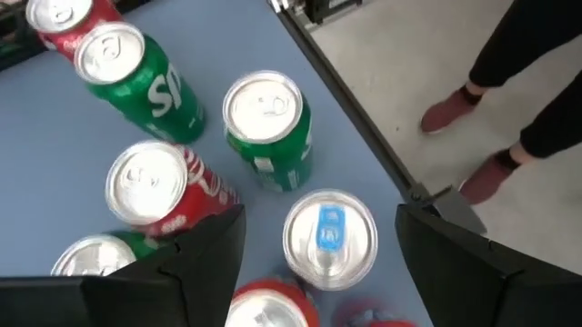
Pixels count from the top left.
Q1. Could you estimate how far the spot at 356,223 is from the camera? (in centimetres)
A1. 16.5 centimetres

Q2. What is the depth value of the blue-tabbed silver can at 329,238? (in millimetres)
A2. 159 millimetres

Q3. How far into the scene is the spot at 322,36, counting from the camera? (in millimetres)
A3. 1296 millimetres

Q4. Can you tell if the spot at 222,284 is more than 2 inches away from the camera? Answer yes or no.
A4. yes

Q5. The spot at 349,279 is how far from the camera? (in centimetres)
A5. 15.8 centimetres

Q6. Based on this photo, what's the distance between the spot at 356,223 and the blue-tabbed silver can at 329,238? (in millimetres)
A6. 18 millimetres

